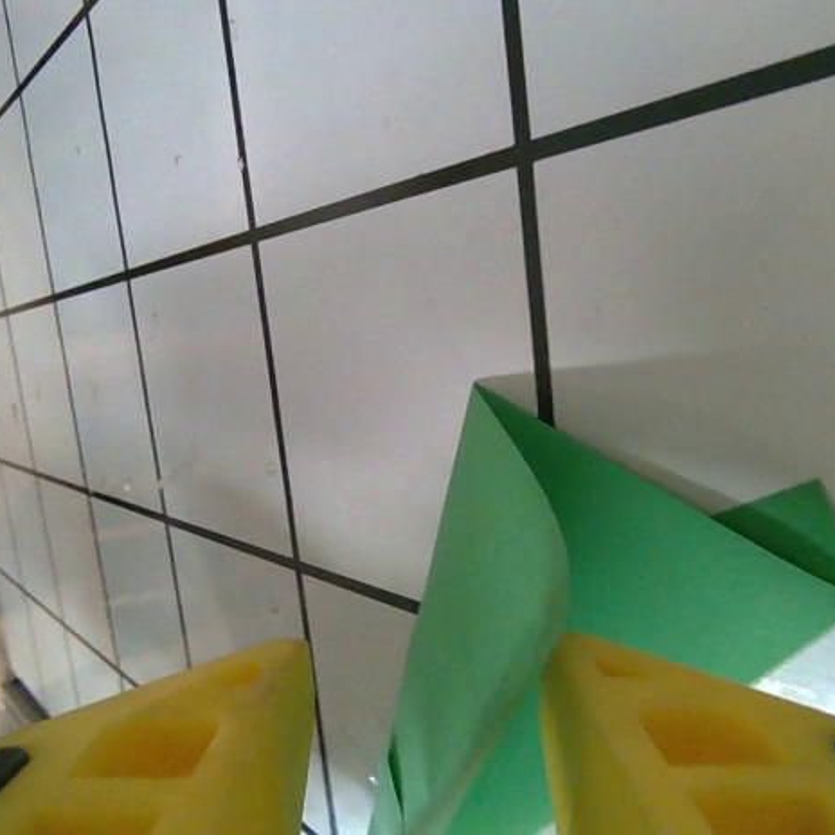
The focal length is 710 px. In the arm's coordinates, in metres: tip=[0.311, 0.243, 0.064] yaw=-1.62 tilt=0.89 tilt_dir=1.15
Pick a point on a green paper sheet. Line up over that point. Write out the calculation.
Green paper sheet: pixel (558, 538)
Going straight down, the gripper lands at: (641, 565)
Offset right in the picture ≈ -0.010 m
Offset up in the picture ≈ 0.005 m
Picture right, in the arm's axes = (cos(yaw), sin(yaw)) = (cos(-1.62), sin(-1.62)) = (-0.049, -0.999)
Picture up, in the arm's axes = (-sin(yaw), cos(yaw)) = (0.999, -0.049)
Move = offset right * picture right + offset up * picture up = -0.010 * (-0.049, -0.999) + 0.005 * (0.999, -0.049) = (0.005, 0.010) m
New position = tip + move = (0.311, 0.243) + (0.005, 0.010) = (0.316, 0.253) m
Distance to move = sqrt(0.005^2 + 0.010^2) = 0.011 m
Lined up before the move (within 0.02 m)? 0.011 < 0.02, so yes
